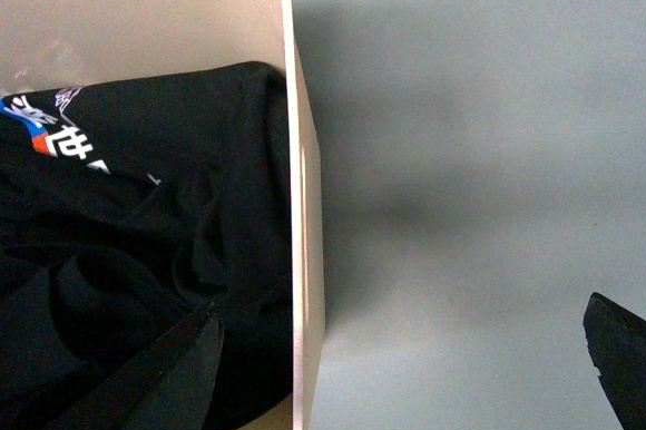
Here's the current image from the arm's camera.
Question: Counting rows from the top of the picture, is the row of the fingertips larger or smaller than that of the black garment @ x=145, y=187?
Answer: Larger.

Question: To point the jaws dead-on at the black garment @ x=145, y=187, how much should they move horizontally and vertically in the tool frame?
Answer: Left 16.8 cm, down 8.2 cm.

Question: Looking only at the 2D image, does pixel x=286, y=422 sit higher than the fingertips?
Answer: No.

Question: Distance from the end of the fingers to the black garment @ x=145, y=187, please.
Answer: About 28.9 cm.

